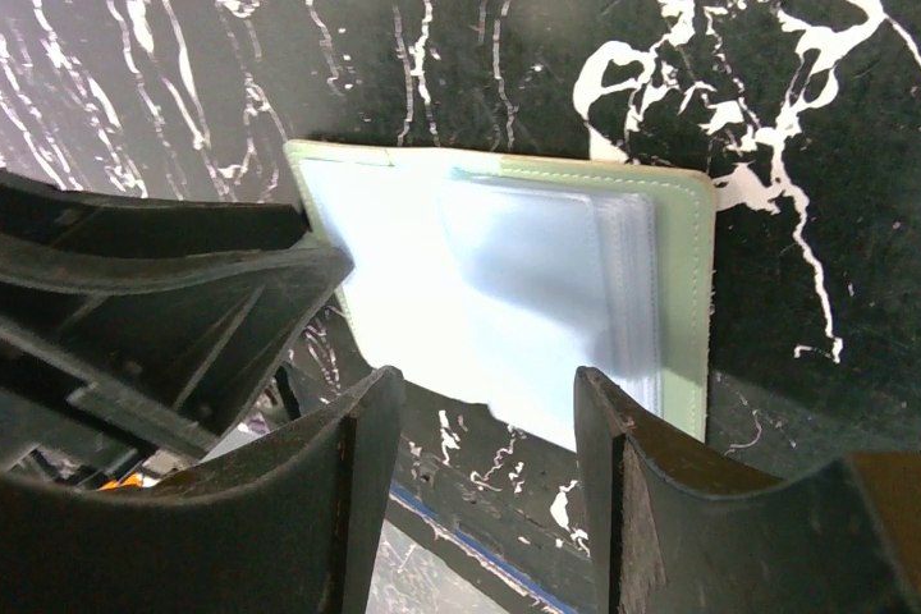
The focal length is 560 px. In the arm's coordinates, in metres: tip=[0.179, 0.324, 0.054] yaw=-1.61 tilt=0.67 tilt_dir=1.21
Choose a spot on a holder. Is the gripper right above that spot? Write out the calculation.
Holder: at (522, 282)
Going straight down, the gripper lands at: (548, 318)
Offset right in the picture ≈ -0.009 m
Offset up in the picture ≈ 0.010 m
Picture right, in the arm's axes = (cos(yaw), sin(yaw)) = (cos(-1.61), sin(-1.61)) = (-0.039, -0.999)
Picture up, in the arm's axes = (-sin(yaw), cos(yaw)) = (0.999, -0.039)
Move = offset right * picture right + offset up * picture up = -0.009 * (-0.039, -0.999) + 0.010 * (0.999, -0.039) = (0.010, 0.009) m
Target = tip + move = (0.179, 0.324) + (0.010, 0.009) = (0.189, 0.333) m
Distance to move = sqrt(0.010^2 + 0.009^2) = 0.013 m
Lined up (within 0.02 m)? 0.013 < 0.02, so yes
